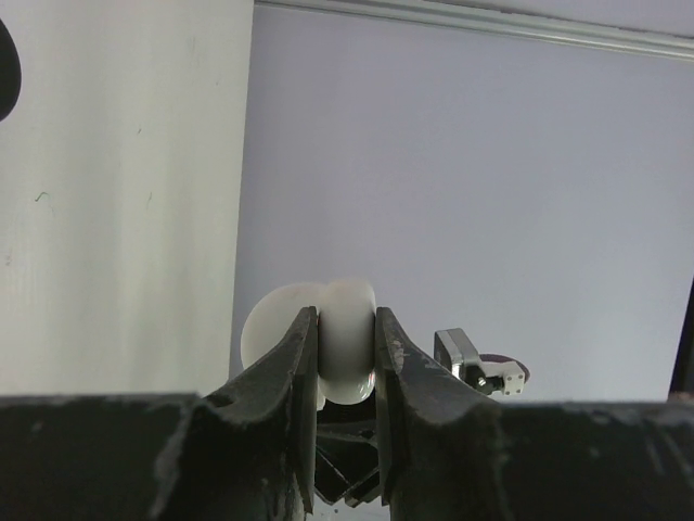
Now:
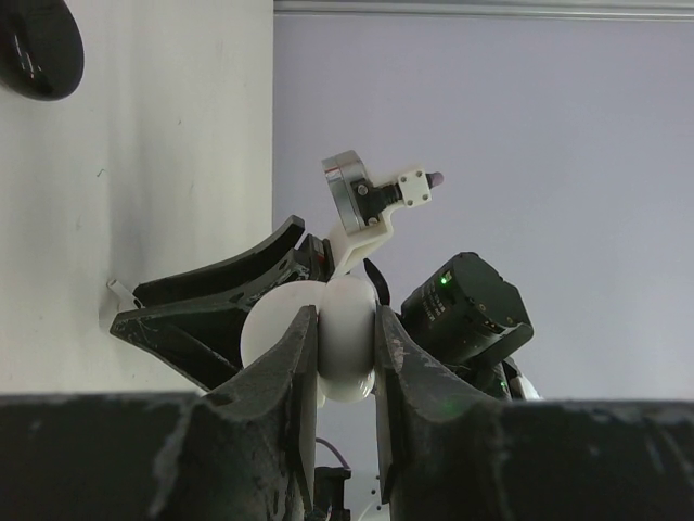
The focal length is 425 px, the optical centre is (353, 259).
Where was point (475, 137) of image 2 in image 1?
[452, 152]
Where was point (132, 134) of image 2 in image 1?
[83, 149]
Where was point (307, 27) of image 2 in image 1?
[289, 23]
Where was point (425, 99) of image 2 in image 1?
[405, 109]
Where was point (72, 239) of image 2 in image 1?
[0, 277]
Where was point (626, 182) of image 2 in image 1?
[593, 209]
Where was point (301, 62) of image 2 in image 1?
[281, 58]
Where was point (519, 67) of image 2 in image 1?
[501, 86]
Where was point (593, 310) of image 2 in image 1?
[553, 332]
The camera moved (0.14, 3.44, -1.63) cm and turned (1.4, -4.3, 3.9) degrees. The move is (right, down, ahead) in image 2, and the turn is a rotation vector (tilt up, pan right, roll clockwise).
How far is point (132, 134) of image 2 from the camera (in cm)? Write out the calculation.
Same point in image 1: (83, 149)
Lens distortion: small
With the camera's turn undone = (83, 149) rotated by (-1.4, 4.3, -3.9) degrees = (121, 181)
Shift in y = 181 − 134 = 47 px
Pixels from centre = 181 − 259 = -78 px
Depth = (focal length × move down − pixels from centre × move ahead) ÷ shift = (425 × 3.44 − (-78) × (-1.63)) ÷ 47 = (1462 − 127.14) ÷ 47 = 1334.86 ÷ 47 = 28.4 cm
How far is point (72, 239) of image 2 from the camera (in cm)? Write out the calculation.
Same point in image 1: (0, 277)
Lens distortion: small
With the camera's turn undone = (0, 277) rotated by (-1.4, 4.3, -3.9) degrees = (52, 308)
Shift in y = 308 − 239 = 69 px
Pixels from centre = 308 − 259 = 49 px
Depth = (focal length × move down − pixels from centre × move ahead) ÷ shift = (425 × 3.44 − 49 × (-1.63)) ÷ 69 = (1462 − (-79.87)) ÷ 69 = 1541.87 ÷ 69 = 22.3 cm
